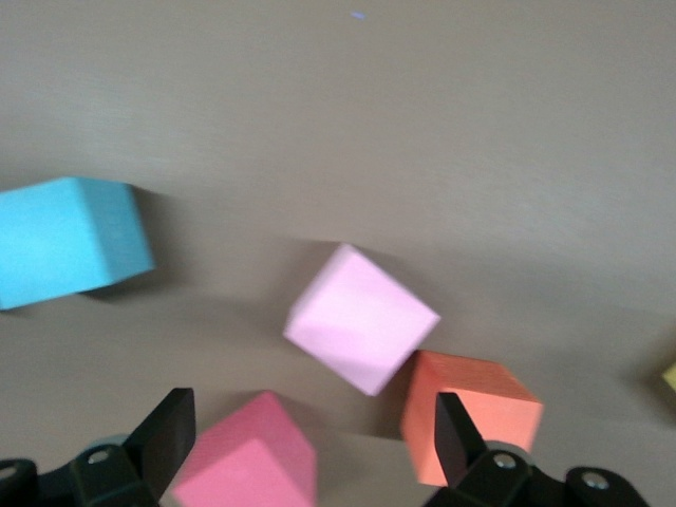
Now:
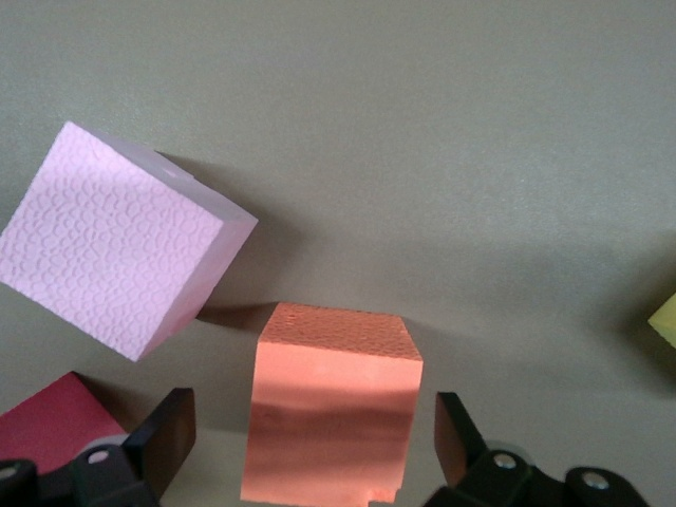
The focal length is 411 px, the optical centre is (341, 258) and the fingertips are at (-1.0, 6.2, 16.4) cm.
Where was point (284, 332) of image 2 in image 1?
[448, 378]
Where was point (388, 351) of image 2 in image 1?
[515, 394]
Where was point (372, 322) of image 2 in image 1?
[488, 369]
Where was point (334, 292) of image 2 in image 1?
[458, 343]
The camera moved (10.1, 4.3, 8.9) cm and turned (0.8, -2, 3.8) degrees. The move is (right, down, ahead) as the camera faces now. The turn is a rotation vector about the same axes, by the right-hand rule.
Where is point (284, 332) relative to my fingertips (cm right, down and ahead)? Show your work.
Match in image 1: (448, 378)
Lens distortion: small
Corrected for the turn = (448, 378) rotated by (-0.8, 2, -3.8) degrees = (472, 378)
Shift in x = 472 − 284 = 188 px
Pixels from centre = 472 − 341 = 131 px
Depth = (focal length × move right − pixels from centre × move ahead) ÷ shift = (411 × 10.1 − 131 × 8.9) ÷ 188 = (4151.1 − 1165.9) ÷ 188 = 2985.2 ÷ 188 = 15.9 cm
Right of the camera = (x − centre x) × depth ÷ focal length = (284 − 341) × 15.9 ÷ 411 = -2.2 cm
Down from the camera = (y − centre y) × depth ÷ focal length = (332 − 258) × 15.9 ÷ 411 = 2.9 cm
From the fingertips = (right, down, depth) − fingertips = (-2.2, 2.9, 15.9) − (-1.0, 6.2, 16.4) = (-1.2, -3.3, -0.5) cm
Between the fingers? no
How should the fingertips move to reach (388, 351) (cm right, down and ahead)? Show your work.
Match in image 1: (515, 394)
Lens distortion: small
Corrected for the turn = (515, 394) rotated by (-0.8, 2, -3.8) degrees = (542, 390)
Shift in x = 542 − 388 = 154 px
Pixels from centre = 542 − 341 = 201 px
Depth = (focal length × move right − pixels from centre × move ahead) ÷ shift = (411 × 10.1 − 201 × 8.9) ÷ 154 = (4151.1 − 1788.9) ÷ 154 = 2362.2 ÷ 154 = 15.3 cm
Right of the camera = (x − centre x) × depth ÷ focal length = (388 − 341) × 15.3 ÷ 411 = 1.7 cm
Down from the camera = (y − centre y) × depth ÷ focal length = (351 − 258) × 15.3 ÷ 411 = 3.5 cm
From the fingertips = (right, down, depth) − fingertips = (1.7, 3.5, 15.3) − (-1.0, 6.2, 16.4) = (2.7, -2.7, -1.1) cm
Between the fingers? no
